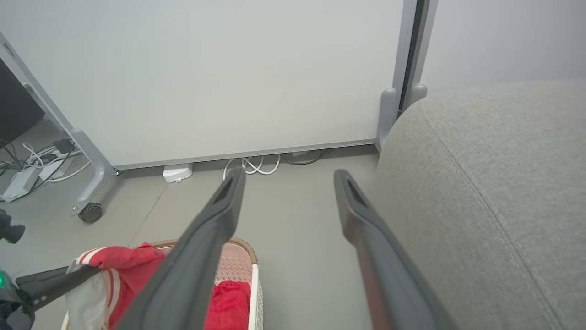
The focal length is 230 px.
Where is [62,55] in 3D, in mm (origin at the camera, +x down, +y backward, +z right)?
(-270, -519, -568)

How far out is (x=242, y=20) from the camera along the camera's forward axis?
0.481m

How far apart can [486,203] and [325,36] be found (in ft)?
1.507

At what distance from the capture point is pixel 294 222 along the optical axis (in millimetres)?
593

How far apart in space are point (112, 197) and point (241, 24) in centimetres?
71.6

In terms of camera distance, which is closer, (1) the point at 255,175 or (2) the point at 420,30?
(2) the point at 420,30

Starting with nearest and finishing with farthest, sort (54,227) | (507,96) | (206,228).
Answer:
(206,228), (507,96), (54,227)

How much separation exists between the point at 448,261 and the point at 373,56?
48.0cm

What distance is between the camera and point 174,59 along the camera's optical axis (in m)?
0.535

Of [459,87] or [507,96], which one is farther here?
[459,87]

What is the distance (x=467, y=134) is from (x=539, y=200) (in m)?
0.104

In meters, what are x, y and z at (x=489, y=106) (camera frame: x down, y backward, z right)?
(-0.071, -0.267, 0.246)

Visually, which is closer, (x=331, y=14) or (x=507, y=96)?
(x=507, y=96)

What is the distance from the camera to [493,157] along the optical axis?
212 mm

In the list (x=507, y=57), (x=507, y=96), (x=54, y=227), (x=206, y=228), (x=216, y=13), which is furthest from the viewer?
(x=54, y=227)

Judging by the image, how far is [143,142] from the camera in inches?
27.41

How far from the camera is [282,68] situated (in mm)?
550

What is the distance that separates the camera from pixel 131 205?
717 mm

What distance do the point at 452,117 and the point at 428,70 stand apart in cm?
35.4

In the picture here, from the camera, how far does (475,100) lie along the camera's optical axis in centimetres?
28.7

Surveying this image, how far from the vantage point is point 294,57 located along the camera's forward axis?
1.749ft

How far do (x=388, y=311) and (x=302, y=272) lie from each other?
1.593ft

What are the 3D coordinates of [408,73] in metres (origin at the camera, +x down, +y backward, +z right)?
(-0.232, -0.567, 0.301)
